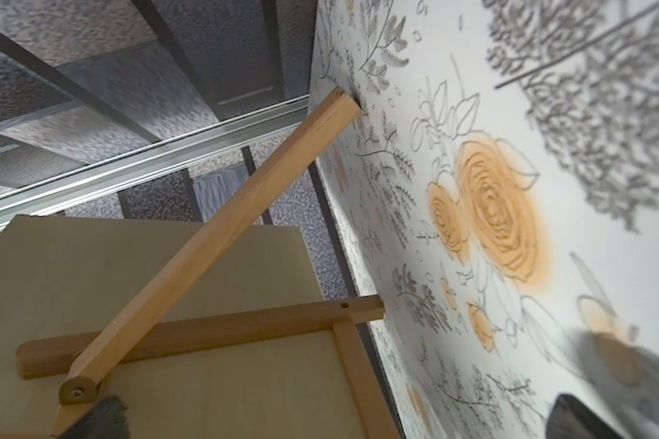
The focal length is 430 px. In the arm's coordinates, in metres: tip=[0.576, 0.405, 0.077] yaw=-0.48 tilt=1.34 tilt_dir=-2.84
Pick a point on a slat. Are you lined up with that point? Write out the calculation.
Slat: at (271, 327)
Where the gripper would land if it went straight down: (568, 329)
Error right in the picture ≈ -0.040 m
Error up in the picture ≈ -0.234 m
Picture right, in the arm's axes = (cos(yaw), sin(yaw)) = (cos(-0.48), sin(-0.48)) = (0.887, -0.462)
Picture up, in the arm's axes = (-sin(yaw), cos(yaw)) = (0.462, 0.887)
Move = error right × picture right + error up × picture up = -0.040 × (0.887, -0.462) + (-0.234) × (0.462, 0.887) = (-0.144, -0.189) m
Target = tip + move = (0.576, 0.405) + (-0.144, -0.189) = (0.432, 0.216) m
Distance to move = √((-0.144)² + (-0.189)²) = 0.238 m
Lined up (within 0.02 m)? 0.238 ≥ 0.02, so no
